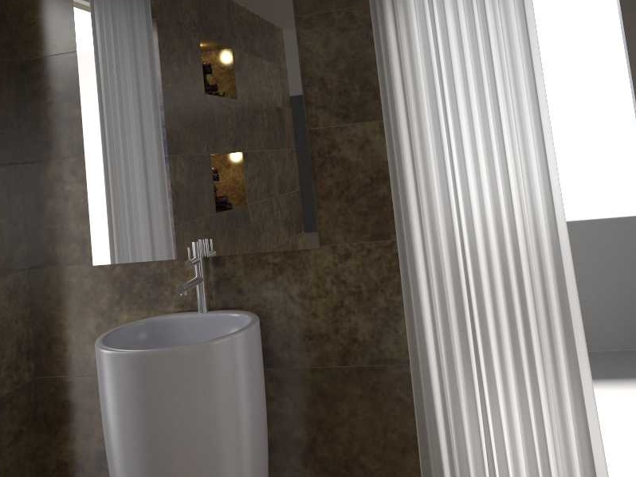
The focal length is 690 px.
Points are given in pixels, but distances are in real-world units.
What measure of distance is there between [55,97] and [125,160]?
347mm

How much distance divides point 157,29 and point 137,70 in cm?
15

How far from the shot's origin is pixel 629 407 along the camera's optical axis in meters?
3.65

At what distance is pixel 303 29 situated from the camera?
207cm

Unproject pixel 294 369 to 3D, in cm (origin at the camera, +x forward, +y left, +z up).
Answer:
(222, 7, -38)

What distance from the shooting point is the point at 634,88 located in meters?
1.99

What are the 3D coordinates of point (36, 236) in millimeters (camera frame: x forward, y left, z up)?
(2367, 956, 6)

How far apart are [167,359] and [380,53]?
1025 millimetres

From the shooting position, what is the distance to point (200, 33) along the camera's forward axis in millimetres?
2139

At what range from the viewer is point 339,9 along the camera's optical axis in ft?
6.70

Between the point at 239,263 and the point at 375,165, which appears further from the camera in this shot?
the point at 239,263

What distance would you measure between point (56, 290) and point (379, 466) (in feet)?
3.82

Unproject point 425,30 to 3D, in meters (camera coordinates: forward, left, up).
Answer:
(1.95, -0.32, 0.60)

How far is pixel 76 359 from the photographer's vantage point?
7.83ft

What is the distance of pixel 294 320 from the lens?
2205mm

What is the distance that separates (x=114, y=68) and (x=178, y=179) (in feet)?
1.43

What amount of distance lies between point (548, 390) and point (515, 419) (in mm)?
128

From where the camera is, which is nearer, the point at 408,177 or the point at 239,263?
the point at 408,177

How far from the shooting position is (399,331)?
7.02 feet

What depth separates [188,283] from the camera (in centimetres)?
210

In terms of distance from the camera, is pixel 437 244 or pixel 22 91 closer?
pixel 437 244

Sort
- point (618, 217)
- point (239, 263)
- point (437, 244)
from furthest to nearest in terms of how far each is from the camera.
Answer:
point (618, 217), point (239, 263), point (437, 244)

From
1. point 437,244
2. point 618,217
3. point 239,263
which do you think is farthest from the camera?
point 618,217
